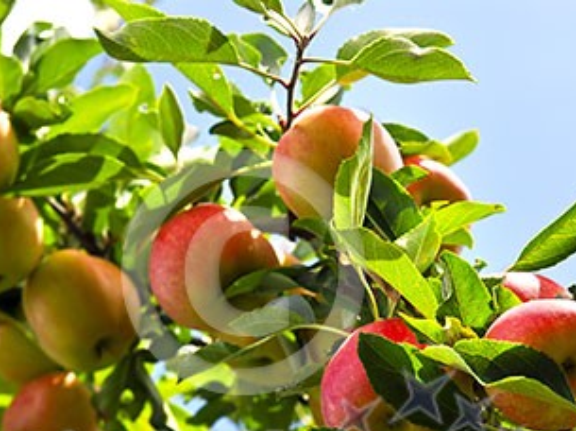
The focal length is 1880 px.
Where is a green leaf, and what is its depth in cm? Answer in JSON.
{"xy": [169, 42], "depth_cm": 101.7}
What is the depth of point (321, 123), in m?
1.034
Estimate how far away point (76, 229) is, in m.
1.323
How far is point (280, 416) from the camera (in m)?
1.316
